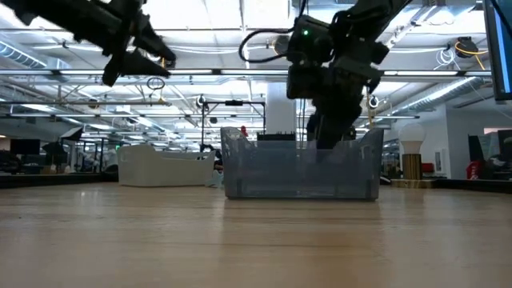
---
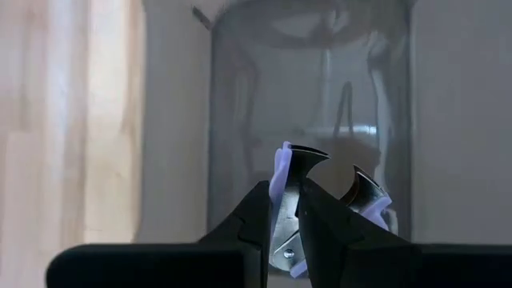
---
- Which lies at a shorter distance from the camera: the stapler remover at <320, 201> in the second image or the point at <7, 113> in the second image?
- the stapler remover at <320, 201> in the second image
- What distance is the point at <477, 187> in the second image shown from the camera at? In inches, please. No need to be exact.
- 5 inches
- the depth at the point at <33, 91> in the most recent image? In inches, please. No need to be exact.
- 9 inches
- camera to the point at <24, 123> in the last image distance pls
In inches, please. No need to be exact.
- 9 inches
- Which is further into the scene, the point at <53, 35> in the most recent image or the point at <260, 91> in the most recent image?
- the point at <53, 35> in the most recent image
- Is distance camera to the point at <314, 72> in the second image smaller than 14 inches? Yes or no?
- yes
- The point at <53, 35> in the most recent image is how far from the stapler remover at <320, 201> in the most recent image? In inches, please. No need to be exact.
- 11 inches
